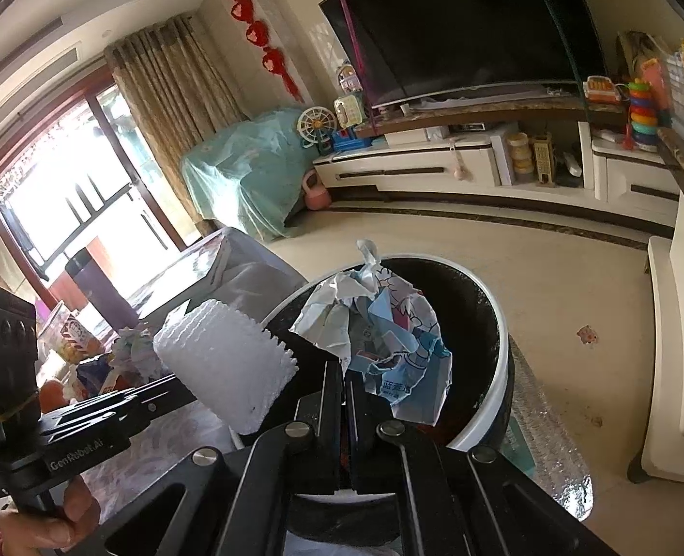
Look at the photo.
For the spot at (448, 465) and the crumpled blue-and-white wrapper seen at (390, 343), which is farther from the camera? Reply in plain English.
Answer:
For the spot at (448, 465) versus the crumpled blue-and-white wrapper seen at (390, 343), the deeper object is the crumpled blue-and-white wrapper seen at (390, 343).
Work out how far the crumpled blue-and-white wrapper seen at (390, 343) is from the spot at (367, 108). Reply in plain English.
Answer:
The distance of the crumpled blue-and-white wrapper seen at (390, 343) from the spot at (367, 108) is about 60.6 inches.
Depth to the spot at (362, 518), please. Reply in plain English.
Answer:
The spot at (362, 518) sits 4.3 inches from the camera.
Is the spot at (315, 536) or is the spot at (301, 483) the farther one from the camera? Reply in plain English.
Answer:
When the spot at (315, 536) and the spot at (301, 483) are compared by camera distance, the farther is the spot at (315, 536).
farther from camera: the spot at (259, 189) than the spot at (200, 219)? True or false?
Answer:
false
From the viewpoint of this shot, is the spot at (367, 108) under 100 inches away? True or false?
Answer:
true
